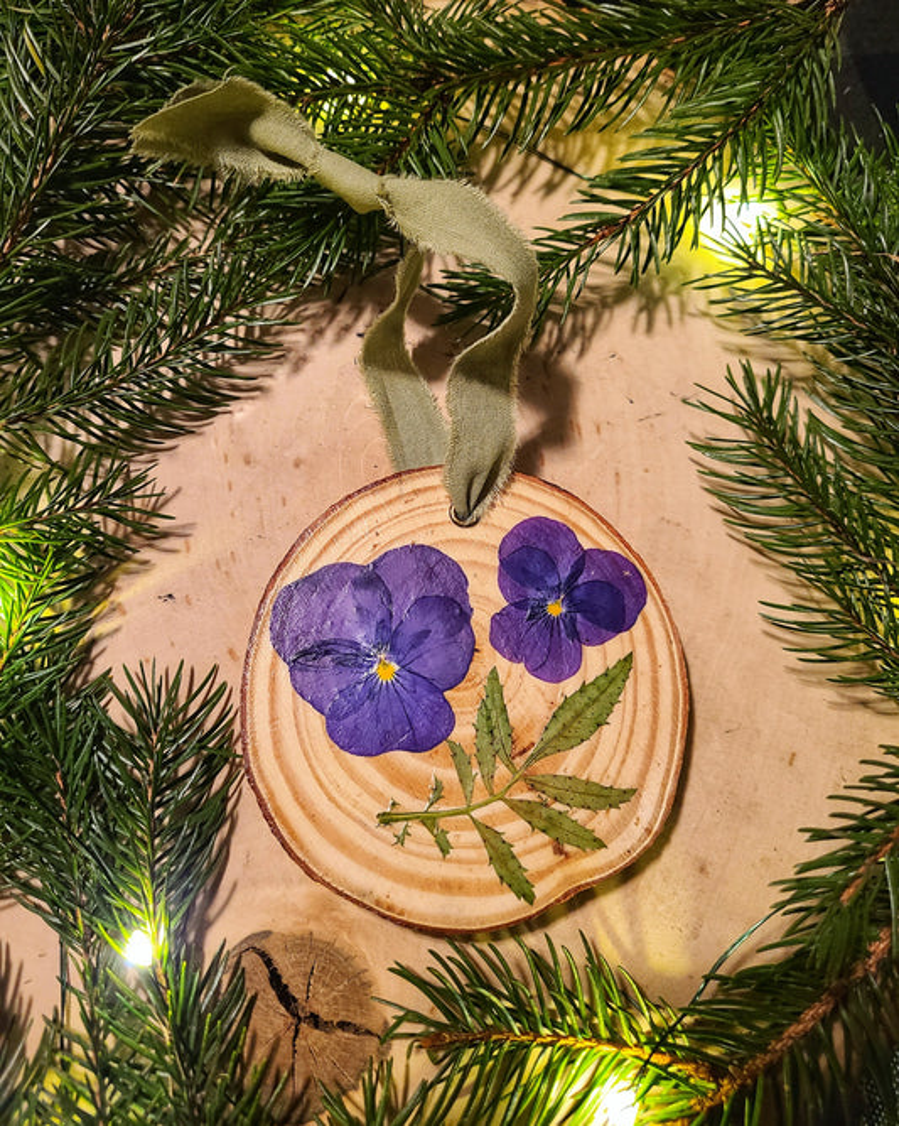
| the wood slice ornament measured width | 9.1 cm. |
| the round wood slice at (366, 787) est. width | 9.0 cm. |
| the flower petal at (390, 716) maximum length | 2.5 cm. |
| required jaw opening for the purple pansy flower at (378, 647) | 4.0 cm. |
